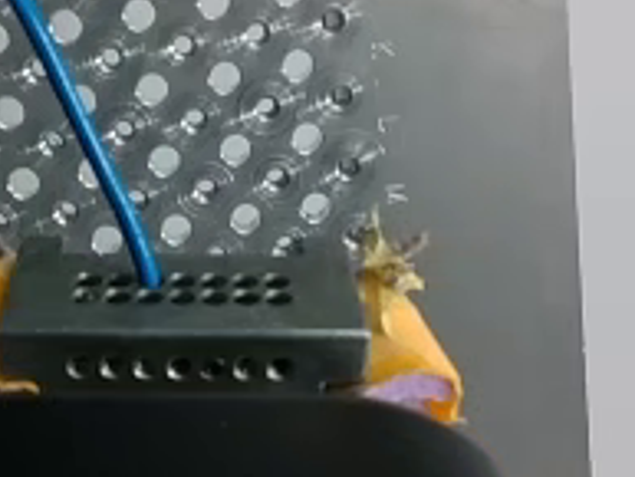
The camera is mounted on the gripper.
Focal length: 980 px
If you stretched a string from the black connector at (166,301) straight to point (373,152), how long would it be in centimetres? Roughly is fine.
17

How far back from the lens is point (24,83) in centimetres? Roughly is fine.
26

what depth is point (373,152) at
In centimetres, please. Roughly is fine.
28

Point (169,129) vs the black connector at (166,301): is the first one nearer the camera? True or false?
false

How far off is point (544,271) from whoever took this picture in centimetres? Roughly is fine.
30

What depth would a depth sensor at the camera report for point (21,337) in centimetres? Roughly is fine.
11

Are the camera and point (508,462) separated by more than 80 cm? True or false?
false

